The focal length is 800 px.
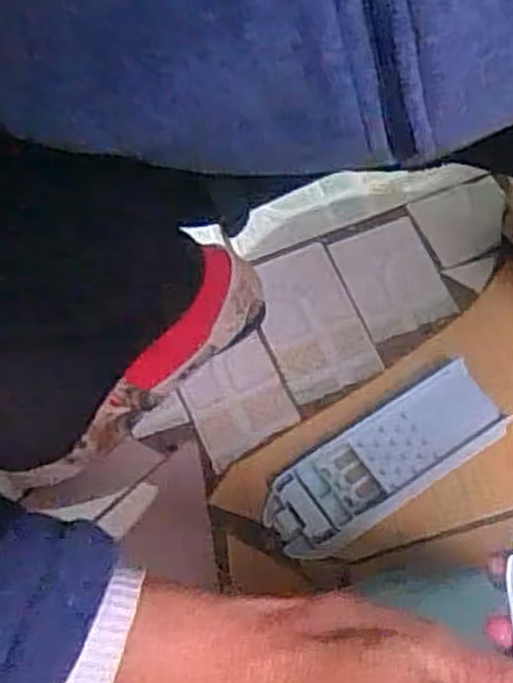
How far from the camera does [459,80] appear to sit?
23.1 cm

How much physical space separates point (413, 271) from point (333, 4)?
0.468 metres

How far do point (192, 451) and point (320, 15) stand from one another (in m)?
0.443

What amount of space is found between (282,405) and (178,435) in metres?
0.084

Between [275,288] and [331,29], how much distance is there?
46.3cm

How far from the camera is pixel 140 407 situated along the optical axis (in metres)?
0.615

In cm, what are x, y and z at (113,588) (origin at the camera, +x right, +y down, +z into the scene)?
(-4.7, 8.2, 26.7)

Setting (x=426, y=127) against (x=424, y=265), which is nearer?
(x=426, y=127)

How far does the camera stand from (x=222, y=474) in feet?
2.012

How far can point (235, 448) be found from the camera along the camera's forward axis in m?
0.623

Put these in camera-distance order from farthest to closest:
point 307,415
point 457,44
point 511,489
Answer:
point 307,415 > point 511,489 > point 457,44

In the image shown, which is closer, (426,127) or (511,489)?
(426,127)

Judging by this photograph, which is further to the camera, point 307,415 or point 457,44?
point 307,415

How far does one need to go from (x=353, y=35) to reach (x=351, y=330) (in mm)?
445

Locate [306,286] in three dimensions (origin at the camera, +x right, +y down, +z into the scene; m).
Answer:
(0.044, -0.044, 0.685)

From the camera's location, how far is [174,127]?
254mm

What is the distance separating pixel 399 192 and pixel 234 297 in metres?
0.204

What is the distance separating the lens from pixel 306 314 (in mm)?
673

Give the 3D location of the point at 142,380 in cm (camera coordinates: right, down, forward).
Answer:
(-7.9, 3.0, 59.2)

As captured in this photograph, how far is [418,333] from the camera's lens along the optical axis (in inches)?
25.45

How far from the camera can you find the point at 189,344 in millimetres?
605

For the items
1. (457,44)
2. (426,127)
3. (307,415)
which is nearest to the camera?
(457,44)

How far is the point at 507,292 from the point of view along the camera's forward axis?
2.115 feet
